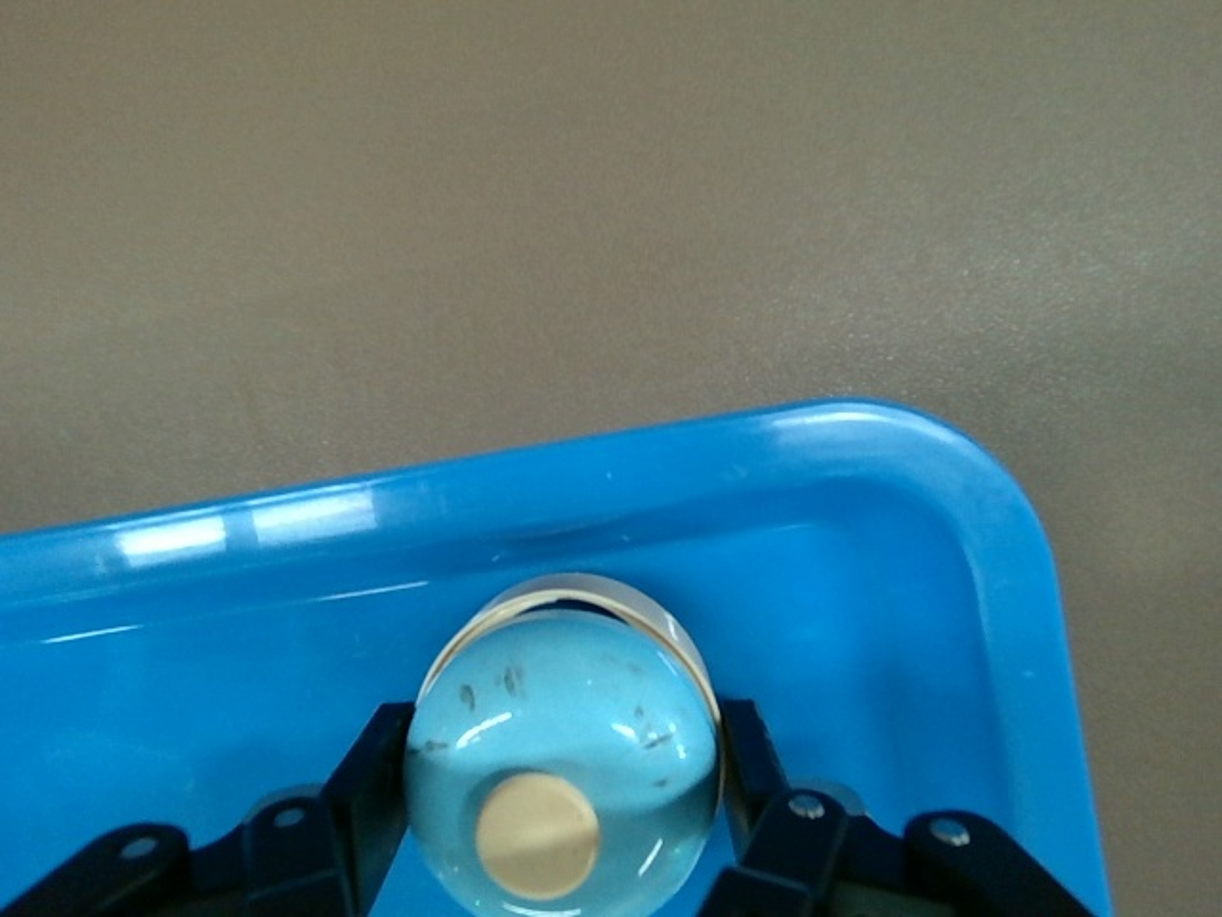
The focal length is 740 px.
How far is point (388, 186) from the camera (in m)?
0.163
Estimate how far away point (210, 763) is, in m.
0.164
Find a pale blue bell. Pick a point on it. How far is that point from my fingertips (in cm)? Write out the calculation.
Where the fingertips would meet: at (567, 730), depth: about 16.4 cm
Pale blue bell: at (564, 738), depth: about 11.9 cm
Forward = object depth - fingertip depth = 11.9 - 16.4 = -4.5 cm
Right of the fingertips: about 0.3 cm
Down from the fingertips: about -1.5 cm
Straight-line distance = sqrt(forward^2 + right^2 + down^2) = sqrt((-4.5)^2 + 0.3^2 + (-1.5)^2) = 4.8 cm
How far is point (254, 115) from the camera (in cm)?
16.5
